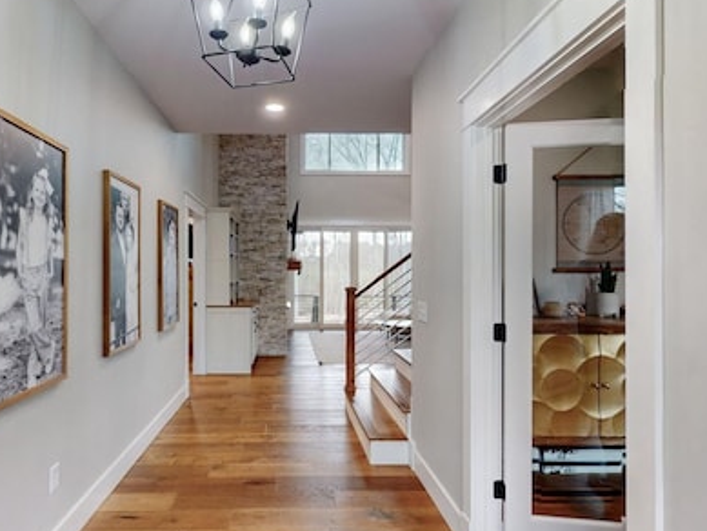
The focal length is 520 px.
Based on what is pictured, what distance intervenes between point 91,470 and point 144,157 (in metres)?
2.10

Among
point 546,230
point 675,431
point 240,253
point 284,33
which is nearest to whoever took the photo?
point 675,431

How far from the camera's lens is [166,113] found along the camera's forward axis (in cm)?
407

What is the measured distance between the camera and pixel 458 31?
8.60 feet

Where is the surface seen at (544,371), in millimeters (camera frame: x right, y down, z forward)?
(855, 486, 2503)

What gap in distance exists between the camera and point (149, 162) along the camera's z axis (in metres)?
3.76

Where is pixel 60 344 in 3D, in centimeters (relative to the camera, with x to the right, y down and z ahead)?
(-128, 34, 215)

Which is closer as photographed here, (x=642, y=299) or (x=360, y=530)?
(x=642, y=299)

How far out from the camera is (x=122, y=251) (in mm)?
3018

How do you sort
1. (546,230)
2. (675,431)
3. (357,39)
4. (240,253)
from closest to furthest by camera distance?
1. (675,431)
2. (546,230)
3. (357,39)
4. (240,253)

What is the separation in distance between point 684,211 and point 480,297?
1.23 metres

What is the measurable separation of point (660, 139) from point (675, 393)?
570 millimetres

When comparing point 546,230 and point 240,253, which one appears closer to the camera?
point 546,230

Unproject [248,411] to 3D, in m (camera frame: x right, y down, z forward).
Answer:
(-0.97, 1.33, 4.69)

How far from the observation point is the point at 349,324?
5.03 m

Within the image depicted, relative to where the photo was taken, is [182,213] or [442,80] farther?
[182,213]

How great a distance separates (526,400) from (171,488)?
6.75 feet

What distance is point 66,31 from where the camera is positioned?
7.54 feet

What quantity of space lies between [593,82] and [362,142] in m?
7.88

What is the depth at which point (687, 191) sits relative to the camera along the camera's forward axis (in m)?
1.21

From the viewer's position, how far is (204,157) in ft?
21.5

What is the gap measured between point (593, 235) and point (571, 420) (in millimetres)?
856

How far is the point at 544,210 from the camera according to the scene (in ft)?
8.06
